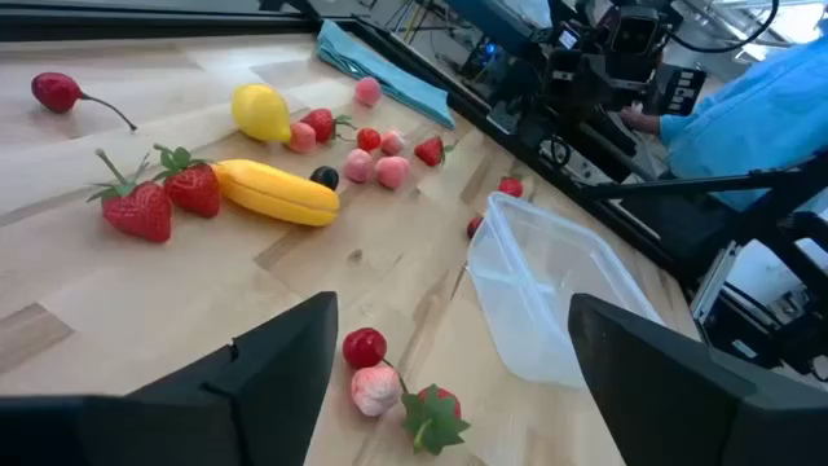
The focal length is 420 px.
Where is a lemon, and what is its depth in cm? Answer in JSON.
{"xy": [260, 110], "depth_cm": 40.5}
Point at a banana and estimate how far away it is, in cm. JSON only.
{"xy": [276, 192], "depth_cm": 33.5}
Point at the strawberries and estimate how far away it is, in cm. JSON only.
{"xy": [161, 198], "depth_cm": 27.6}
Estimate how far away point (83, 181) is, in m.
0.289
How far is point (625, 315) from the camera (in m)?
0.090
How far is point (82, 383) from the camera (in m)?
0.208
